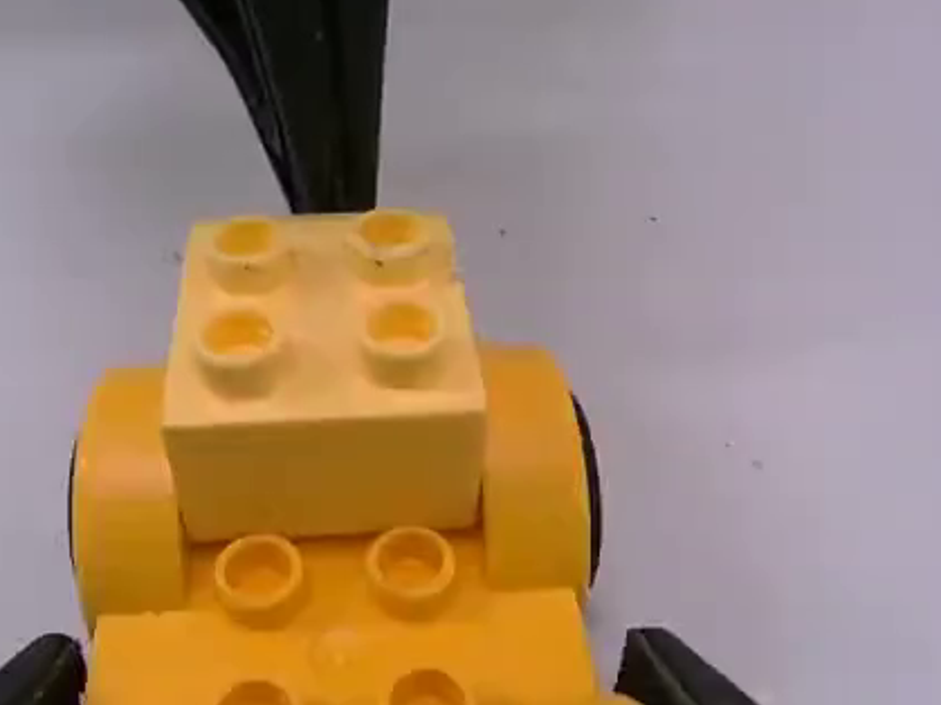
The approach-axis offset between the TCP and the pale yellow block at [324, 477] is 0.6 cm.
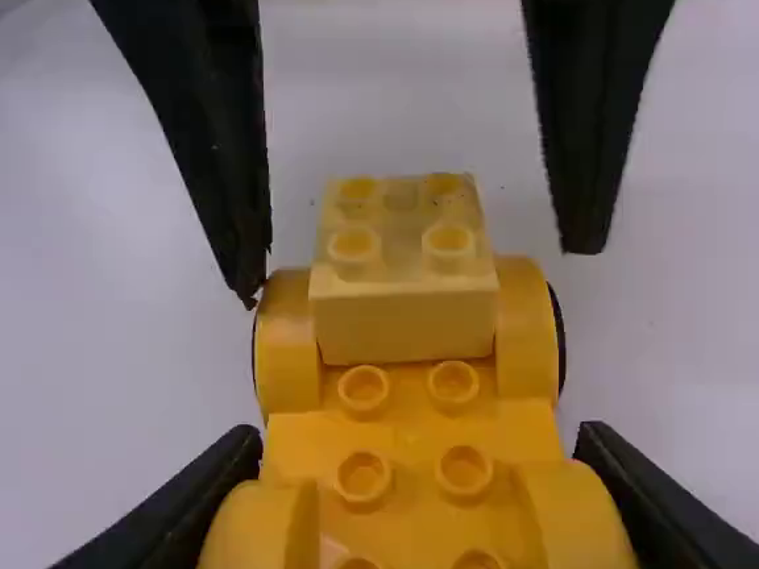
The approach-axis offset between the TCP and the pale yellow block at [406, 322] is 0.7 cm.
